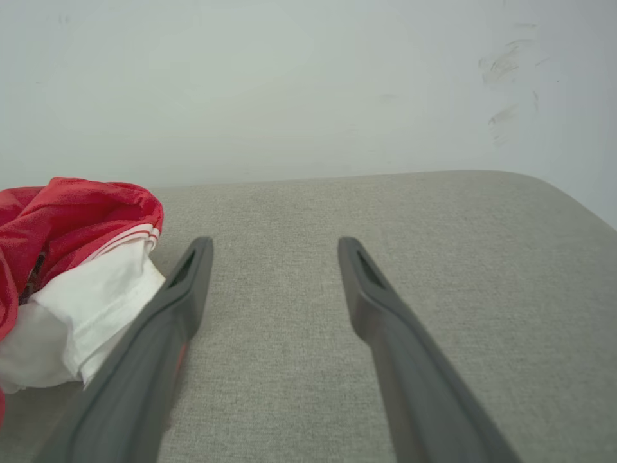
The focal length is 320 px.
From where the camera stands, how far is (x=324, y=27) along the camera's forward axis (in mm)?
505

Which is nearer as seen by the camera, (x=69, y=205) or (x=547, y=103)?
(x=69, y=205)

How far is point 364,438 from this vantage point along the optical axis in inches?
7.33

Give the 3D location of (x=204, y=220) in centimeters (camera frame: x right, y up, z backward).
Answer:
(-12.4, 1.4, -36.4)

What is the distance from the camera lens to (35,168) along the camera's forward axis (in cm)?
61.7

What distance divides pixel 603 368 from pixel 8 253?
38.6 centimetres

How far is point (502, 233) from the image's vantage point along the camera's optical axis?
0.340m

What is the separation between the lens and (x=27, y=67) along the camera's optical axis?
0.505 m

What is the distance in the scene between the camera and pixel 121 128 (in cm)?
57.9

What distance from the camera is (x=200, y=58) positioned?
51.8 cm

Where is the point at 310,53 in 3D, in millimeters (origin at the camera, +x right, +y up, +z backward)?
(4, 299, -525)

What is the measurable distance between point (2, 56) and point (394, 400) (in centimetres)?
80.1

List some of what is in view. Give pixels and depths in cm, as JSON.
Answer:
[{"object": "wall", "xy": [247, 83], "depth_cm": 54.5}, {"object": "cushion", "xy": [278, 322], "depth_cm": 24.6}]

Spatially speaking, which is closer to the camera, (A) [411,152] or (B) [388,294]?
(B) [388,294]

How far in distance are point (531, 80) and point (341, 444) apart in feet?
2.123

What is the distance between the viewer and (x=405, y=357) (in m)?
0.070

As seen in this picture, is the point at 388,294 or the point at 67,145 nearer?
the point at 388,294

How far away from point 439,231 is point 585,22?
48.3 centimetres
